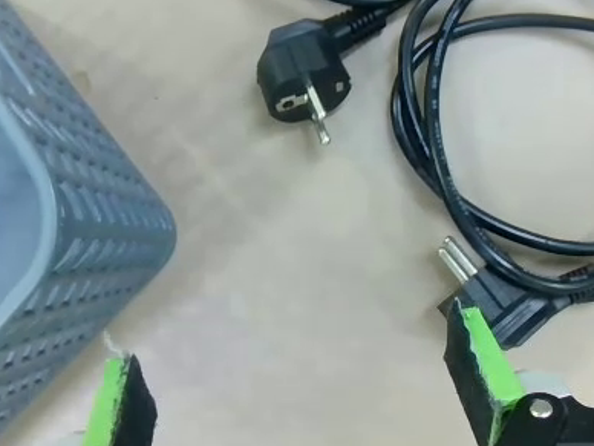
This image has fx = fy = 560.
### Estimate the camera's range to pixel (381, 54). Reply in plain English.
Depth: 25 centimetres.

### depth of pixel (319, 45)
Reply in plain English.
Approximately 22 centimetres.

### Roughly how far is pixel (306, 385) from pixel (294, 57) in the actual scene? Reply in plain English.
About 14 centimetres apart.

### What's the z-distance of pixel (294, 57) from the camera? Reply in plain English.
Roughly 22 centimetres.

